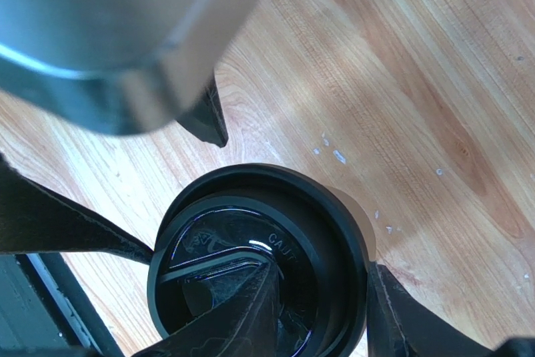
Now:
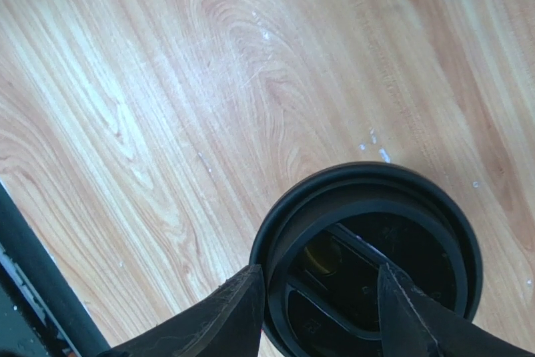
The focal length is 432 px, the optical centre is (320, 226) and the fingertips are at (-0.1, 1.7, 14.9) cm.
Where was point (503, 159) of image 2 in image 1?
[465, 139]
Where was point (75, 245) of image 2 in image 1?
[97, 275]
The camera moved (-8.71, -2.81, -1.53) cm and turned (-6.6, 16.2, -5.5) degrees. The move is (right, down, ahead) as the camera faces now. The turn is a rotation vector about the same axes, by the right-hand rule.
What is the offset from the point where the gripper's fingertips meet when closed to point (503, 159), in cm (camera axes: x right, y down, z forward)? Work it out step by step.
In image 1: (465, 139)
Lens distortion: small
Without the rotation = (465, 139) rotated by (6.6, -16.2, 5.5) degrees = (350, 100)
Parallax in x = 350 - 503 = -153 px
Pixels from centre = 350 - 320 = 30 px
Depth = (focal length * move right - pixels from centre * move ahead) / parallax = (432 * (-8.71) - 30 * (-1.53)) / (-153) = (-3762.72 - (-45.9)) / (-153) = -3716.82 / (-153) = 24.3 cm
Right of the camera = (x - centre x) * depth / focal length = (503 - 320) * 24.3 / 432 = 10.3 cm
Down from the camera = (y - centre y) * depth / focal length = (159 - 226) * 24.3 / 432 = -3.8 cm
From the fingertips = (right, down, depth) - fingertips = (10.3, -3.8, 24.3) - (-0.1, 1.7, 14.9) = (10.4, -5.5, 9.4) cm
Is that point where the fingertips would close? no
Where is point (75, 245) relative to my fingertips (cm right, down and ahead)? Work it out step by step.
In image 1: (97, 275)
Lens distortion: small
Without the rotation = (97, 275) rotated by (6.6, -16.2, 5.5) degrees = (-91, 197)
Parallax in x = -91 - 75 = -166 px
Pixels from centre = -91 - 320 = -411 px
Depth = (focal length * move right - pixels from centre * move ahead) / parallax = (432 * (-8.71) - (-411) * (-1.53)) / (-166) = (-3762.72 - 628.83) / (-166) = -4391.55 / (-166) = 26.5 cm
Right of the camera ~ -15.3 cm
Down from the camera ~ 1.2 cm
From the fingertips = (right, down, depth) - fingertips = (-15.3, 1.2, 26.5) - (-0.1, 1.7, 14.9) = (-15.2, -0.5, 11.6) cm
Is that point where the fingertips would close? no
